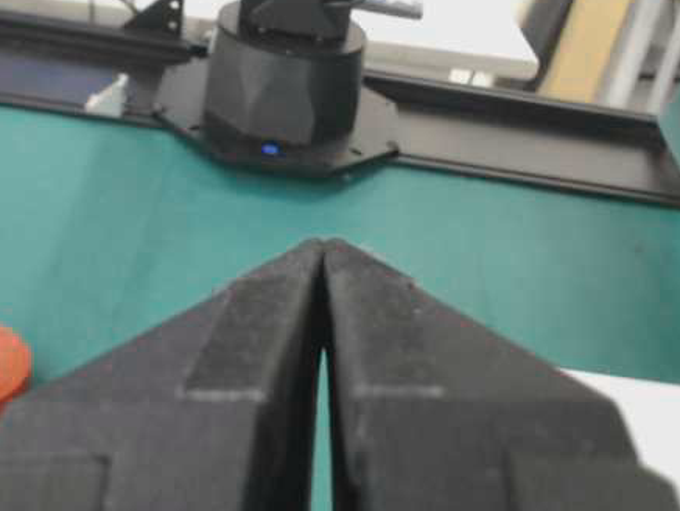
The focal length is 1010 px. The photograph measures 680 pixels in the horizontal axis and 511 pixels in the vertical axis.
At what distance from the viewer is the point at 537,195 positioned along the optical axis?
83.2 centimetres

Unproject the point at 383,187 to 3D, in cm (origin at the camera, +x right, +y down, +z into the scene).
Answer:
(3.4, -5.3, 79.2)

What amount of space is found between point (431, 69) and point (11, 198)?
636mm

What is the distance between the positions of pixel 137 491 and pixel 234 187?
67.5 cm

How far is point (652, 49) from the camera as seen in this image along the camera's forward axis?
2997 millimetres

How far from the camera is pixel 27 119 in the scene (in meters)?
0.78

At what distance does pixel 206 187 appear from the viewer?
0.74 meters

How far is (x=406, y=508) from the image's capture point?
0.08 metres

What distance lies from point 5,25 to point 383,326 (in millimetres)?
870

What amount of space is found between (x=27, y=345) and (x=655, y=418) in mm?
353

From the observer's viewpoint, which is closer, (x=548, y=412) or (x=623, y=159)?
(x=548, y=412)

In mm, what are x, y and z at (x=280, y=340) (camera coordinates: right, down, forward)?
(-6, 9, 106)

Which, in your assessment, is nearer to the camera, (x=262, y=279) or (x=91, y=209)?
(x=262, y=279)

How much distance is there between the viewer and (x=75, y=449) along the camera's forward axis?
8.2cm

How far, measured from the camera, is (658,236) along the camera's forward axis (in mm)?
811

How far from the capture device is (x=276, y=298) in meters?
0.12

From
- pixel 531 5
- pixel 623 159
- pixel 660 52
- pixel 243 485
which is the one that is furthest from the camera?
pixel 660 52

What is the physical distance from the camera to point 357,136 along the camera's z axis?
80.6 centimetres

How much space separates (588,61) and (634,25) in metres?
0.20

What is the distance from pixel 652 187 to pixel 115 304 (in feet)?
1.60

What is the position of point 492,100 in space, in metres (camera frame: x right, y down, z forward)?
(0.141, -0.143, 0.935)

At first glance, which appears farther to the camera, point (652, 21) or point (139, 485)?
point (652, 21)

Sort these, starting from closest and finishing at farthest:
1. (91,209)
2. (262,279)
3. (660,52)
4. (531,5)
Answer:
(262,279), (91,209), (531,5), (660,52)
